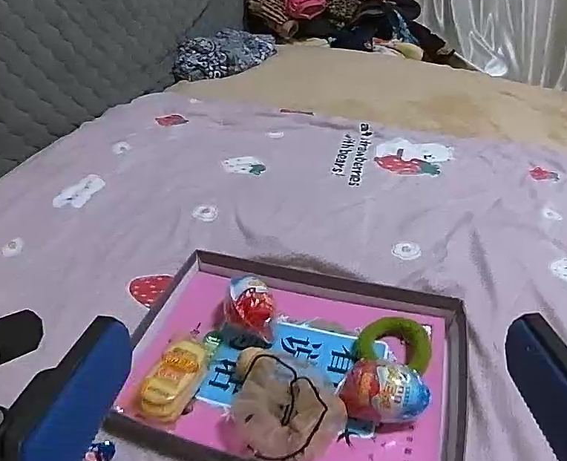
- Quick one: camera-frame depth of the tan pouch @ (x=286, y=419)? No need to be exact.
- It's about 34 centimeters away.
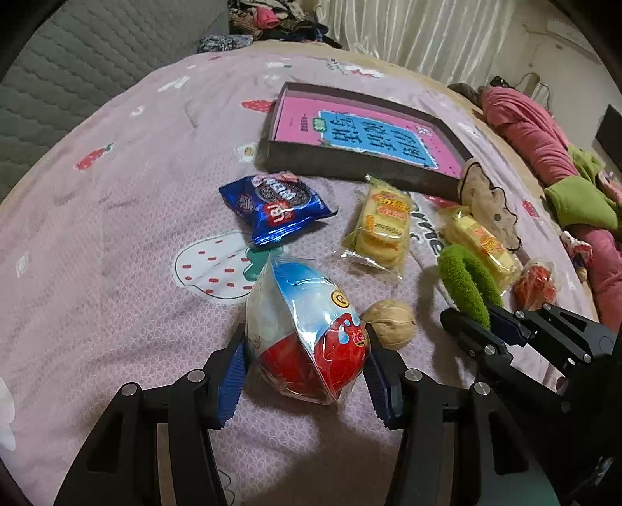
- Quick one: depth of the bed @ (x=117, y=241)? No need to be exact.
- It's about 14 centimeters away.
